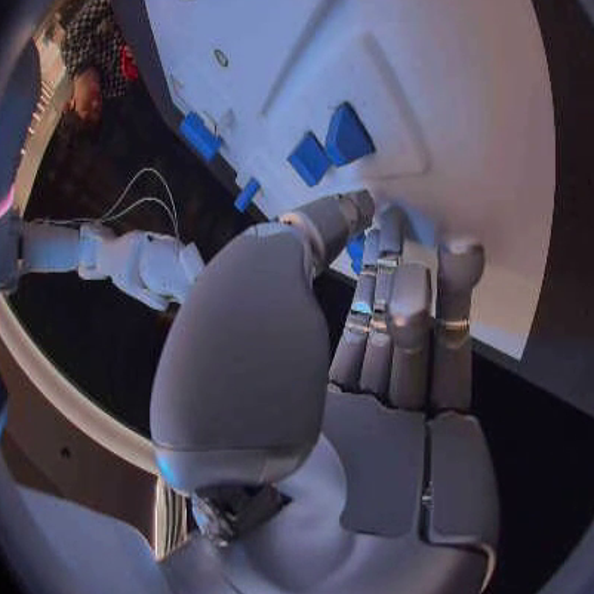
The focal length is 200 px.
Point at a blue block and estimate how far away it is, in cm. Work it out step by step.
Location: (345, 141)
Endpoints: (333, 116), (354, 158)
Apparent size = sqrt((354 - 333)^2 + (158 - 116)^2) = 47 px
Actual size ≈ 1.8 cm
Depth = focal length * actual size / apparent size = 200 * 1.8 / 47 = 7.7 cm
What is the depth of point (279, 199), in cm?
25.1
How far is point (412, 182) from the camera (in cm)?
9.1
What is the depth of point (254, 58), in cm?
8.3
